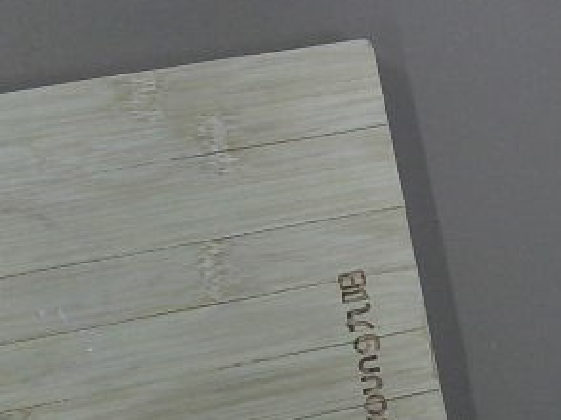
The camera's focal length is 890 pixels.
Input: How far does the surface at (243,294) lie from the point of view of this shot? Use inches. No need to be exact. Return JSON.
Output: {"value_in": 13}
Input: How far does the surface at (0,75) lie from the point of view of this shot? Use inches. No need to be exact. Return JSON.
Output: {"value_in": 13}
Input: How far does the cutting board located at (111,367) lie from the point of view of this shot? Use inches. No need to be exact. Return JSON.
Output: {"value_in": 12}
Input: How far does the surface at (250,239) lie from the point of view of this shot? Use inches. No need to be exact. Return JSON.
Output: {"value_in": 13}
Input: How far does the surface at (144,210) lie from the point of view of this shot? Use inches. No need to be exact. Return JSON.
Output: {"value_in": 13}
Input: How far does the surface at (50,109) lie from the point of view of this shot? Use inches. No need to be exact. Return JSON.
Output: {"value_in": 13}
